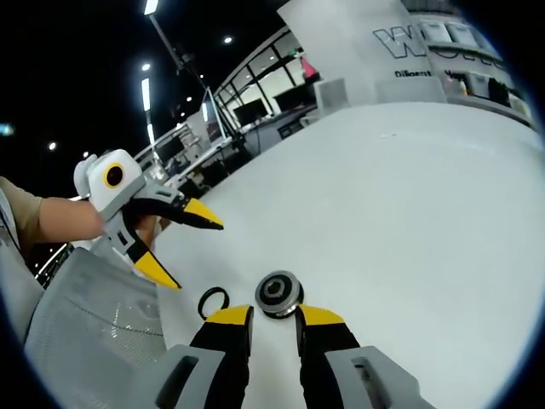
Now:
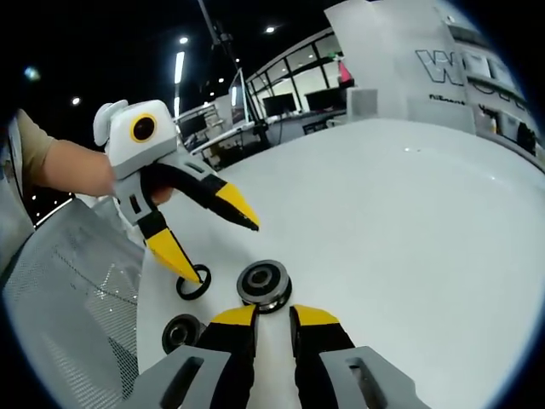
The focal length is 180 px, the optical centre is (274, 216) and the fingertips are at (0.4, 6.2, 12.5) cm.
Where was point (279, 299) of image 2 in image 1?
[293, 304]
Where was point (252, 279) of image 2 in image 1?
[268, 291]
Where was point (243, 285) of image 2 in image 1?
[260, 297]
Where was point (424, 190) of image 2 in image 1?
[406, 174]
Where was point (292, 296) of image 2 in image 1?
[305, 301]
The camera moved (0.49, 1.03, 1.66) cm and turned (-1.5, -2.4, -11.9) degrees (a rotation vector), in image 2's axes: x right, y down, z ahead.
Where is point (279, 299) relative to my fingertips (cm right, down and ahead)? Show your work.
Same point in image 1: (293, 304)
Lens distortion: small
Corrected for the turn = (293, 304) rotated by (1.5, 2.4, 11.9) degrees = (282, 301)
Parallax in x = 282 - 279 = 3 px, too small to triangulate
Estimated depth ≈ 12.3 cm
Right of the camera ≈ 0.4 cm
Down from the camera ≈ 6.1 cm
From the fingertips = (right, down, depth) - fingertips = (0.4, 6.1, 12.3) - (0.4, 6.2, 12.5) = (0.0, -0.1, -0.2) cm
Is that point where the fingertips would close? yes
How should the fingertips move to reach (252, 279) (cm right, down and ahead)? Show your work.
Same point in image 1: (268, 291)
Lens distortion: small
Corrected for the turn = (268, 291) rotated by (1.5, 2.4, 11.9) degrees = (261, 283)
Parallax in x = 261 - 252 = 9 px, too small to triangulate
Estimated depth ≈ 13.4 cm
Right of the camera ≈ -1.7 cm
Down from the camera ≈ 4.9 cm
From the fingertips = (right, down, depth) - fingertips = (-1.7, 4.9, 13.4) - (0.4, 6.2, 12.5) = (-2.1, -1.3, 0.9) cm
Is that point where the fingertips would close? maybe
